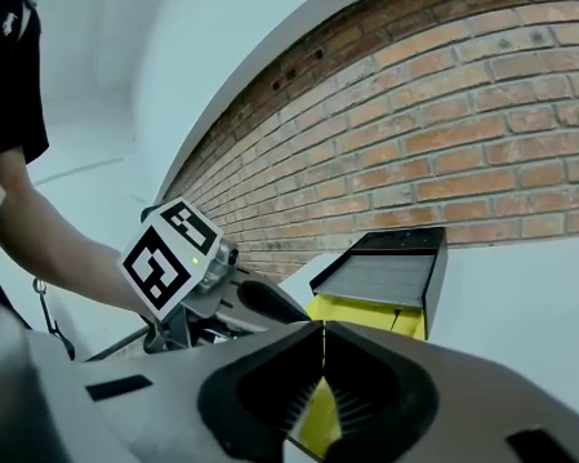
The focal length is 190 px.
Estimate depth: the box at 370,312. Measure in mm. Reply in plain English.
301mm.
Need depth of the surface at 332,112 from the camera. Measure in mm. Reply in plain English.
The camera is 487mm from the surface at 332,112.
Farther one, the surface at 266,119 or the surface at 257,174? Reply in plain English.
Farther: the surface at 257,174
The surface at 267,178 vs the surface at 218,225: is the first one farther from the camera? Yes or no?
No.
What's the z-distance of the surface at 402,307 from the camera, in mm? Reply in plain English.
About 219mm from the camera.
